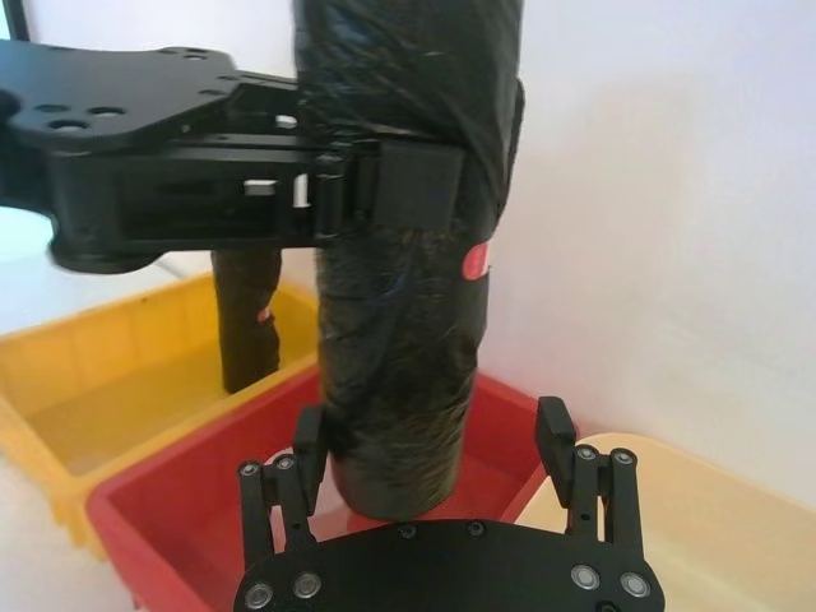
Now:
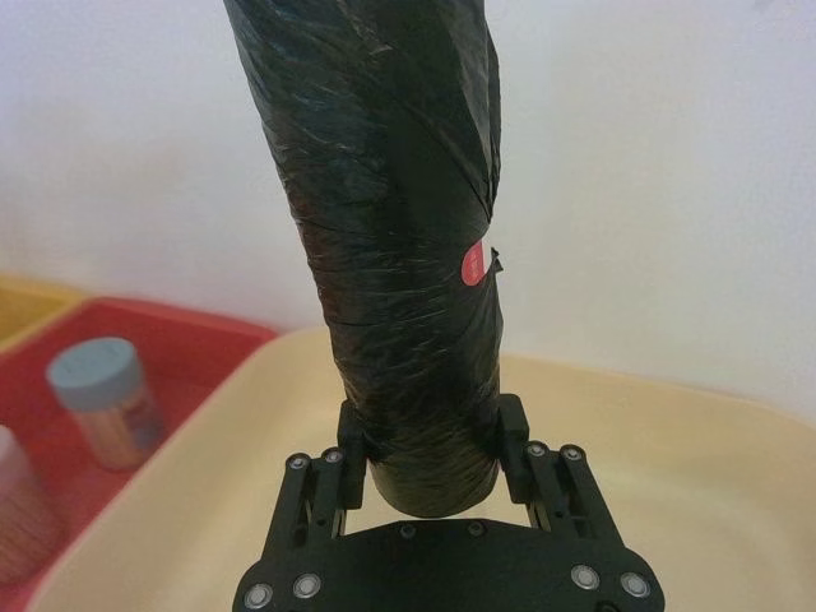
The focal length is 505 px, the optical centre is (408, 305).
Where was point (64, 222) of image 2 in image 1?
hidden
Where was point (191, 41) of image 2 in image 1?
[608, 121]
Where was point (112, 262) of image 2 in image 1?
hidden
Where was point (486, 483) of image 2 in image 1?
on the gripper
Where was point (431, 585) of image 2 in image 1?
on the gripper
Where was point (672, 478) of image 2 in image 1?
out of view
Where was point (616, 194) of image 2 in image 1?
out of view
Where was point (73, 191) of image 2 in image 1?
hidden
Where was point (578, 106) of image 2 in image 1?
out of view
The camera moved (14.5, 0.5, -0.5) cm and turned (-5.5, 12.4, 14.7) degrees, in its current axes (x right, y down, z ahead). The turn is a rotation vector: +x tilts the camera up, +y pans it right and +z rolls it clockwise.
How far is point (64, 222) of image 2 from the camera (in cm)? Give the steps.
In image 1: hidden, so can't triangulate
Depth by eye ≈ 40.0 cm
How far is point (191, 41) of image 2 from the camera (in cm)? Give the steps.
In image 1: (608, 121)
Lens distortion: small
With the camera's turn undone = (608, 121) rotated by (5.5, -12.4, -14.7) degrees = (439, 44)
Shift in x = 439 - 191 = 248 px
Pixels from centre = 439 - 408 = 31 px
Depth = (focal length * move right - pixels from centre * move ahead) / shift = (505 * 14.5 - 31 * (-0.5)) / 248 = (7322.5 - (-15.5)) / 248 = 7338 / 248 = 29.6 cm
